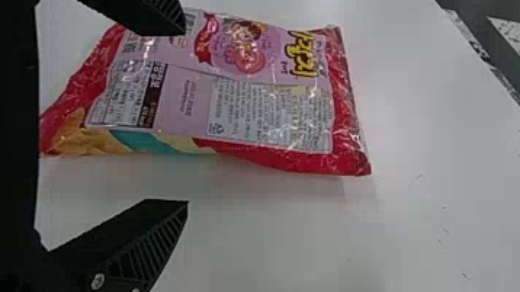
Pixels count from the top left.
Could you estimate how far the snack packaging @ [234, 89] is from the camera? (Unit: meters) I'd say 0.25 meters.
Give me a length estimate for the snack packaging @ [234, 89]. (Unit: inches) Looks like 9 inches.
